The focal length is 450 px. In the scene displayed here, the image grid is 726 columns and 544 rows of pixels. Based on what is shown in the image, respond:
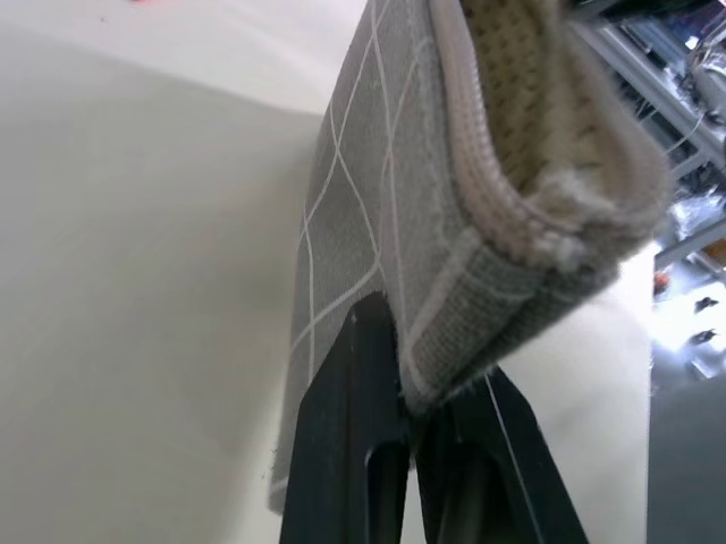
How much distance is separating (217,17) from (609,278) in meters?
0.290

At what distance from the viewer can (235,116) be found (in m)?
0.236

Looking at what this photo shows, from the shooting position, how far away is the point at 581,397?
0.827ft

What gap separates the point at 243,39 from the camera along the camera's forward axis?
271 mm

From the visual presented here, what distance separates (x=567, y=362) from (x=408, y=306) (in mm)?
232

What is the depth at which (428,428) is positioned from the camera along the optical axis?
67mm

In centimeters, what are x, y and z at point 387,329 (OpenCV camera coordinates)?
(0.4, 0.9, 7.3)

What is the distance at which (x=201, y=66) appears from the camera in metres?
0.243

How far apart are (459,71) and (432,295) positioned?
36 millimetres

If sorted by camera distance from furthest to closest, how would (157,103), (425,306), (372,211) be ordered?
(157,103) → (372,211) → (425,306)

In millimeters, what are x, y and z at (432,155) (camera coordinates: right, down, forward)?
(10, -17, 65)

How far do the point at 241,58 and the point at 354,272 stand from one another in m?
0.206

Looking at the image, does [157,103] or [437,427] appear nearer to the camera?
[437,427]

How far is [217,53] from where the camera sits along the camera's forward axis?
254 mm

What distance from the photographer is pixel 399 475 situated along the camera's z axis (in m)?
0.061

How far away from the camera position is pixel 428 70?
75 millimetres

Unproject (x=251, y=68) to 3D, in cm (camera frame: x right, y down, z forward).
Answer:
(-6.5, -12.1, 26.0)

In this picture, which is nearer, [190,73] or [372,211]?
[372,211]

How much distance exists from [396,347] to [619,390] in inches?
10.20

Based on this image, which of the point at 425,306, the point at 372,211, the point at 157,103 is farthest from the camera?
the point at 157,103

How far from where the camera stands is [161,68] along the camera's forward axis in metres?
0.230

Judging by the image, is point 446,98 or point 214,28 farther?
point 214,28

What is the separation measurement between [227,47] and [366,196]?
0.661 feet
